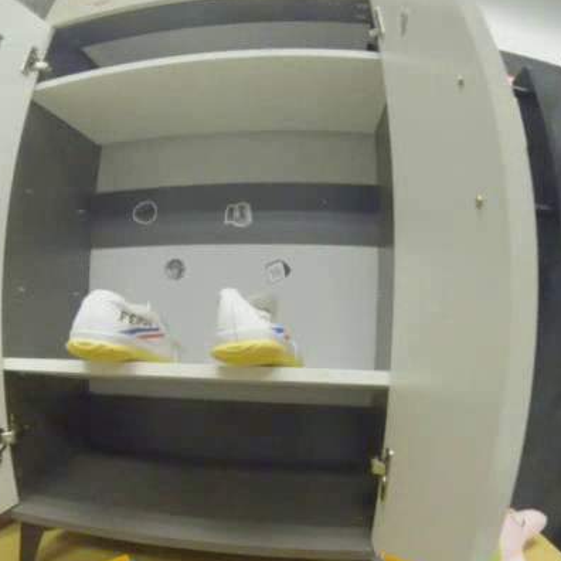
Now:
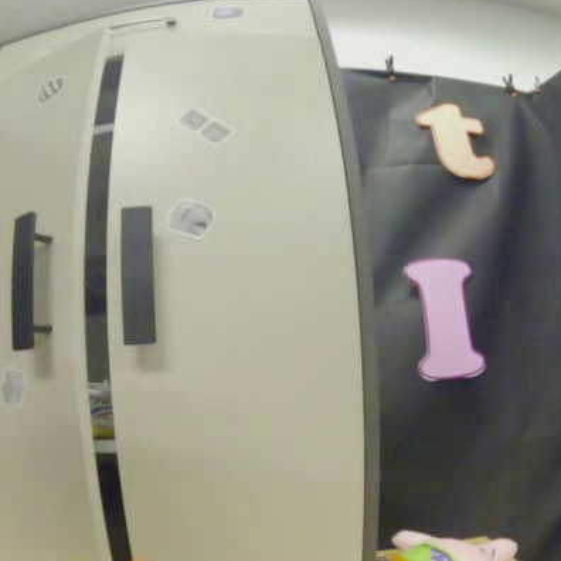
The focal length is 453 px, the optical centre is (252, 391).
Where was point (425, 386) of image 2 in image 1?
hidden
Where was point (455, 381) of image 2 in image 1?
hidden
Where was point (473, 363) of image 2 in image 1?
hidden
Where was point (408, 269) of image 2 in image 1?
hidden
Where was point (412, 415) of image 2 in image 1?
hidden
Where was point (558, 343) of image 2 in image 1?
out of view
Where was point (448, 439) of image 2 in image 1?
hidden
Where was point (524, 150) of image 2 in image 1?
out of view
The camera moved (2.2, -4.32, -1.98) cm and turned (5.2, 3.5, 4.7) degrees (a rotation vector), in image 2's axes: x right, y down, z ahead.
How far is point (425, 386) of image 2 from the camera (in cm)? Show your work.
Same point in image 1: hidden, so can't triangulate
Depth: about 95.6 cm
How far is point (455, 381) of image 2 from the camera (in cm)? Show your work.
Same point in image 1: hidden, so can't triangulate
Depth: about 95.2 cm
